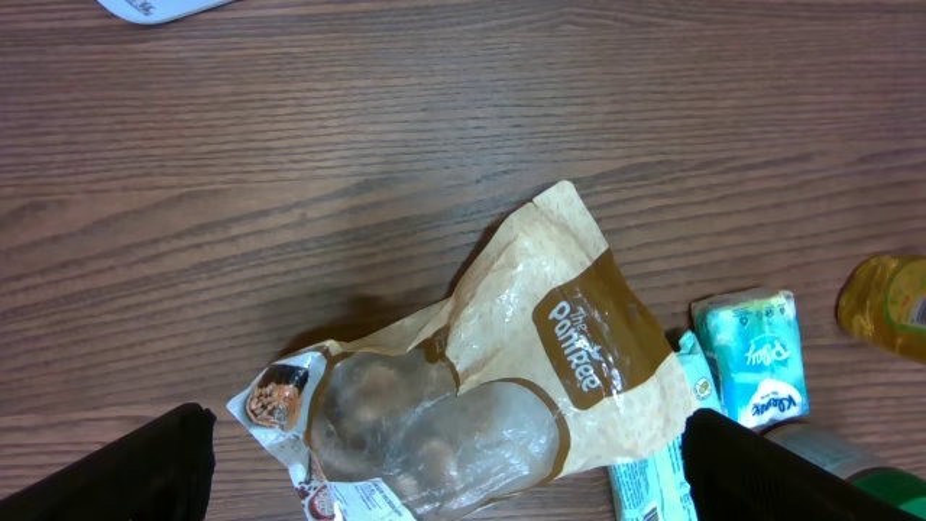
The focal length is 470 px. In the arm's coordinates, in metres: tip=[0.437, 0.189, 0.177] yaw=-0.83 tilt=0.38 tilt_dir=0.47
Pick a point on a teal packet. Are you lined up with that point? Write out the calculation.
Teal packet: at (651, 489)
Where the gripper would land: (427, 297)
Offset right in the image ~ 0.129 m
Offset up in the image ~ -0.110 m
Image right, in the arm's axes = (cos(yaw), sin(yaw)) = (cos(-0.83), sin(-0.83)) = (0.675, -0.738)
Image up, in the arm's axes = (-sin(yaw), cos(yaw)) = (0.738, 0.675)
Move = offset right * image right + offset up * image up = 0.129 * (0.675, -0.738) + (-0.110) * (0.738, 0.675) = (0.006, -0.169) m
Target = tip + move = (0.437, 0.189) + (0.006, -0.169) = (0.443, 0.020) m
Length of the move = sqrt(0.006**2 + (-0.169)**2) = 0.169 m
Lined up (within 0.02 m)? 0.169 >= 0.02, so no
